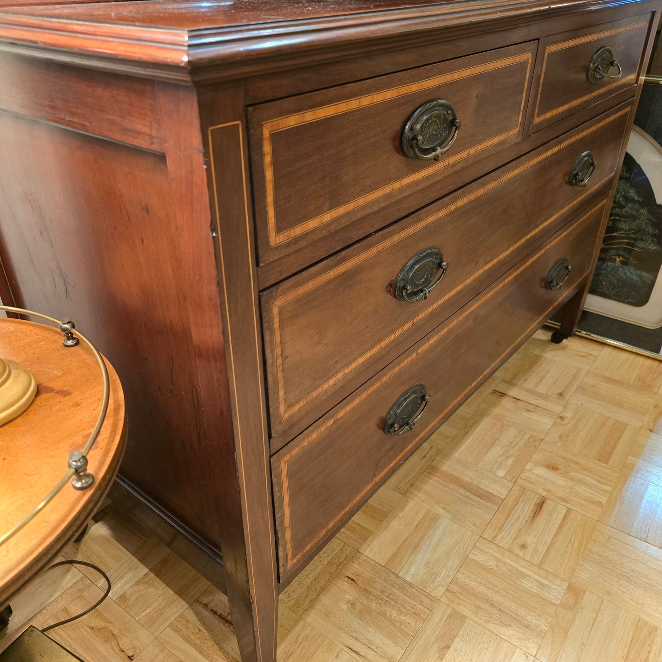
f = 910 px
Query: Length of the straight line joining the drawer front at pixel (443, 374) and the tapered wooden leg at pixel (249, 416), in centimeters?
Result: ~43.8 centimeters
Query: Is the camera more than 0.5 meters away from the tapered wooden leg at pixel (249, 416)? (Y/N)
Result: Y
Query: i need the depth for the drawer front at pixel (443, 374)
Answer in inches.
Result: ~53.2 inches
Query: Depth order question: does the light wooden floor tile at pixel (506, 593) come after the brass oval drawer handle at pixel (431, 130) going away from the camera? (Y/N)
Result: Y
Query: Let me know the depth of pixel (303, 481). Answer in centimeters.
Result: ~112.1 centimeters
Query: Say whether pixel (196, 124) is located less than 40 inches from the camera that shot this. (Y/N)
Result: Y
